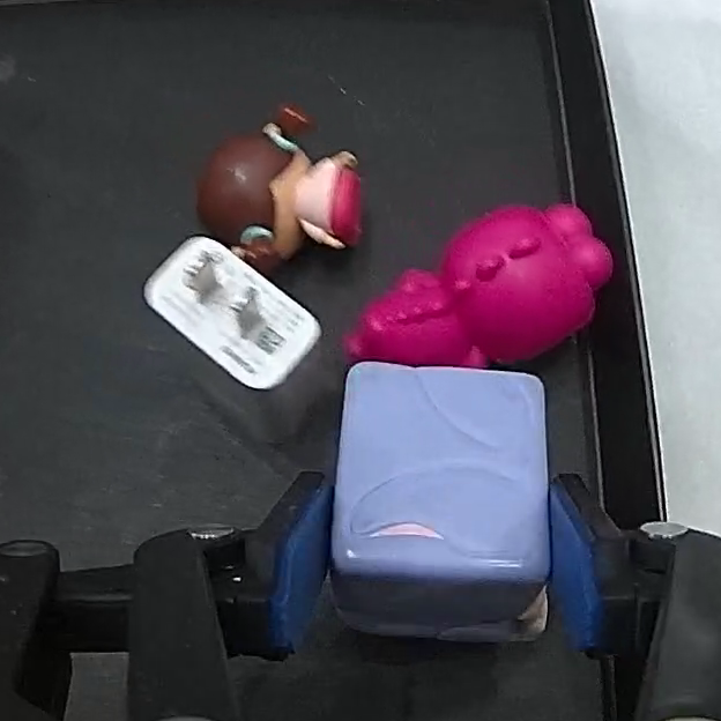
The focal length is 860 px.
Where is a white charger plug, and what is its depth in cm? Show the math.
Location: (231, 321)
Edge pixels: (201, 351), (262, 276)
Apparent size = sqrt((262 - 201)^2 + (351 - 276)^2) = 97 px
Physical size: about 2.1 cm
Distance = focal length * physical size / apparent size = 860 * 2.1 / 97 = 18.6 cm
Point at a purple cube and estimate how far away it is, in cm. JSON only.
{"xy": [438, 481], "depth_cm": 13.2}
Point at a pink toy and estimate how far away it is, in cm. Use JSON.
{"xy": [498, 291], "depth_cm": 19.4}
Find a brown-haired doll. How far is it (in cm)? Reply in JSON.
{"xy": [279, 199], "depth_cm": 21.0}
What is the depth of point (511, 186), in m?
0.246
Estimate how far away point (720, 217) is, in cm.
24.0
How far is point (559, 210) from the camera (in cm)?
20.8
